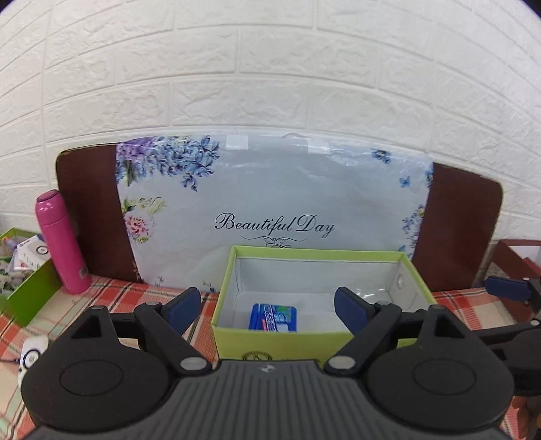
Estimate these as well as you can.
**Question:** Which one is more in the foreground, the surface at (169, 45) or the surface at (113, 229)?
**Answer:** the surface at (169, 45)

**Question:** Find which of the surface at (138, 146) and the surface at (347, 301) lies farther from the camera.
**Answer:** the surface at (138, 146)

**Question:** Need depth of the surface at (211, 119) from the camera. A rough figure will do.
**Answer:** 32 cm

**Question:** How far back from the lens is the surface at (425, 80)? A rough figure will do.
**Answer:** 28 cm

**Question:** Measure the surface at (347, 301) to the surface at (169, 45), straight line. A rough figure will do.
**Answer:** 38 cm

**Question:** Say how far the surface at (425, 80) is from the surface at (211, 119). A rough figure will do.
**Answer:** 33 cm

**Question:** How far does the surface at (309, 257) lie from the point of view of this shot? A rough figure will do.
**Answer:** 38 cm

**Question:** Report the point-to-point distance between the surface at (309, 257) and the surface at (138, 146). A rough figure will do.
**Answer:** 31 cm

